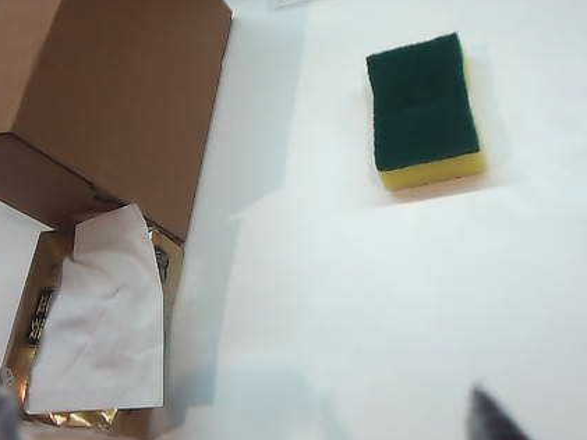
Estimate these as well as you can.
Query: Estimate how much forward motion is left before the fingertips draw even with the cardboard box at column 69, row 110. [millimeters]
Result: 285 mm
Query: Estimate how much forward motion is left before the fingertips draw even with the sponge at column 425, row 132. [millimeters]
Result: 308 mm
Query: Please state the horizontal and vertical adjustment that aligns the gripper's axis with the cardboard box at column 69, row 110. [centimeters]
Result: left by 14.4 cm and down by 10.3 cm
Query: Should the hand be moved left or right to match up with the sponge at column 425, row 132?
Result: right
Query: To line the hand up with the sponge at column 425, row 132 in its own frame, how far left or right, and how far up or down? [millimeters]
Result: right by 84 mm and down by 130 mm
